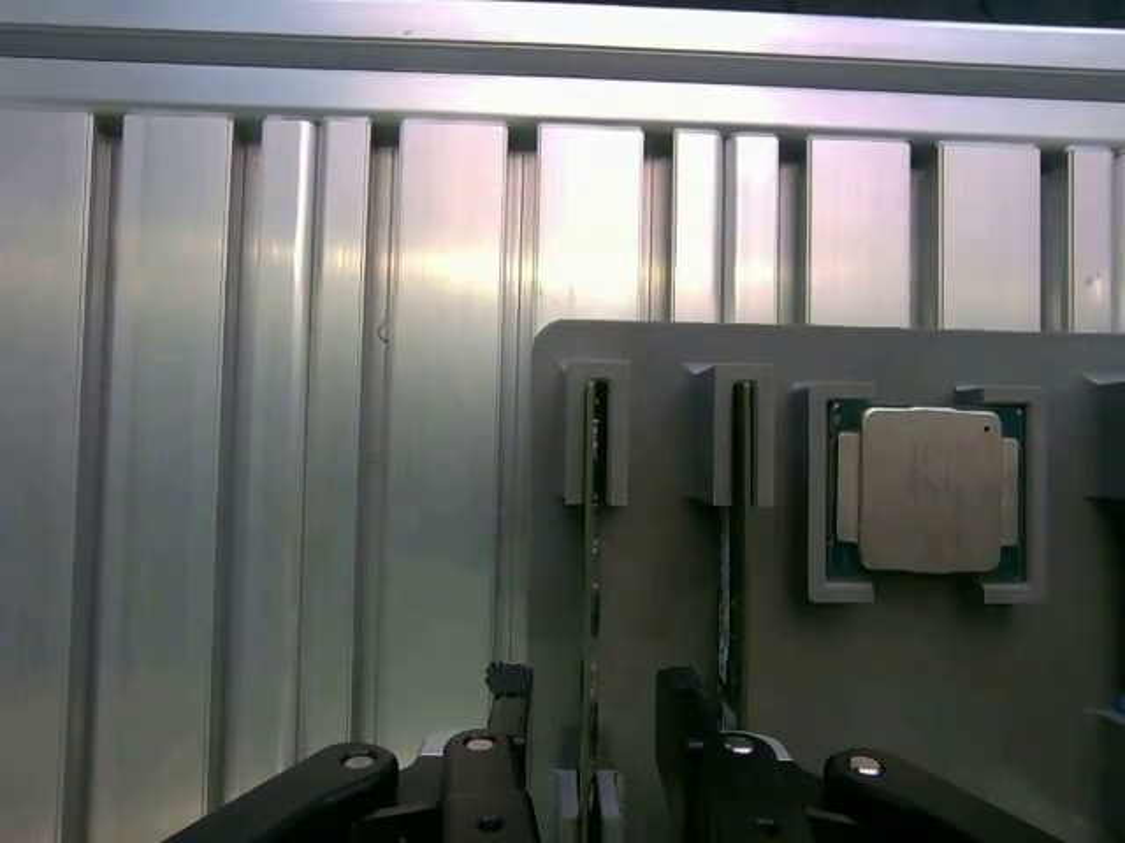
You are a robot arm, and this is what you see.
The square silver processor chip near column 932, row 461: how wide? Tell me briefly. Answer: Somewhere near 0.038 metres.
Distance of the square silver processor chip near column 932, row 461 from the lens? Tell me briefly. Answer: About 0.180 metres.
